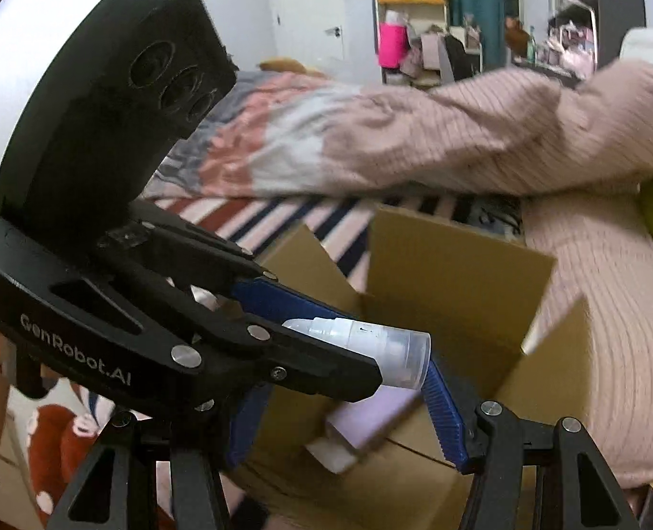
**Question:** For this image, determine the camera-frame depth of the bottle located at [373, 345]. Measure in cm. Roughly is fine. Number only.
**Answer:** 11

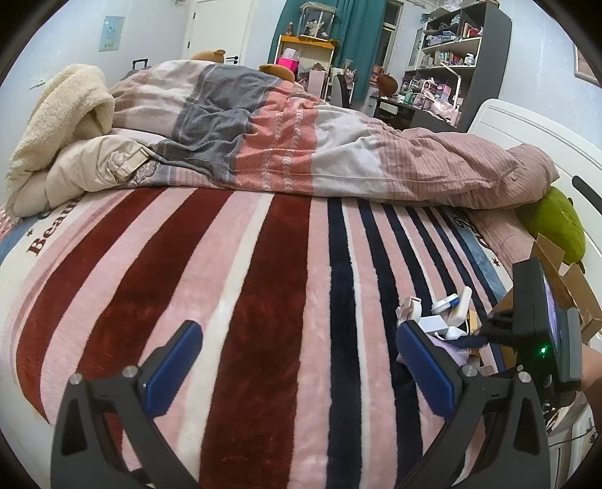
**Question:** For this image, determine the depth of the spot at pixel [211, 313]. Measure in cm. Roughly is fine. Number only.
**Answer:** 22

